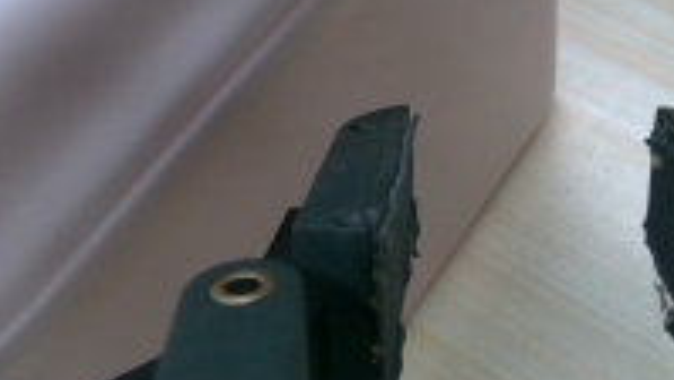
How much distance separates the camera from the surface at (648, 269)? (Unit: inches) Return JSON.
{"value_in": 7.6}
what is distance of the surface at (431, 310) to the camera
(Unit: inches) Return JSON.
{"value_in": 8.1}
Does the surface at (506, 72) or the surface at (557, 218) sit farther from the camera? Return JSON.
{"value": "surface at (557, 218)"}
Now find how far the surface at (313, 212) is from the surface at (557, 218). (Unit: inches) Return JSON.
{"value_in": 5.7}
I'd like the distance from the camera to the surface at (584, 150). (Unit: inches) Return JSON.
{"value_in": 8.4}
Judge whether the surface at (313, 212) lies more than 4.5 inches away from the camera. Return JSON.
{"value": false}
